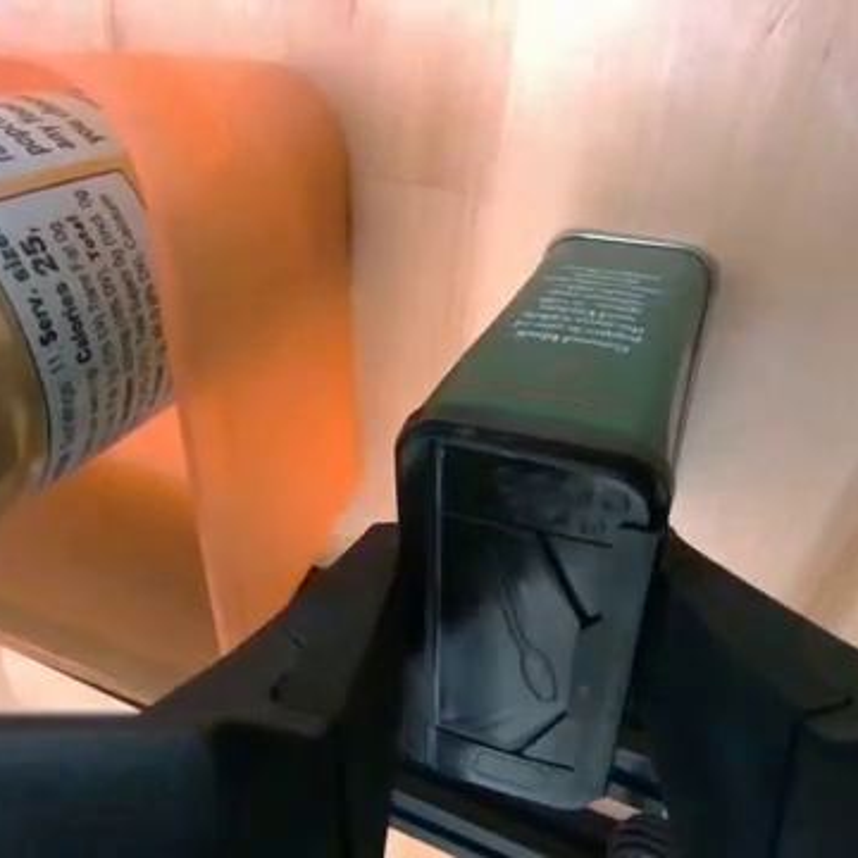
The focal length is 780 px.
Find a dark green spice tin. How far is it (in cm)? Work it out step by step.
Position in the image: (539, 444)
Opposite edges: (399, 482), (661, 533)
Size in pixels = √((661 − 399)² + (533 − 482)²) = 267 px
Real size ≈ 2.9 cm
Depth = focal length × real size / size in pixels = 780 × 2.9 / 267 = 8.5 cm
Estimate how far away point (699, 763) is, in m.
0.079
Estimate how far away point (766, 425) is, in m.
0.151
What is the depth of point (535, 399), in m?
0.089
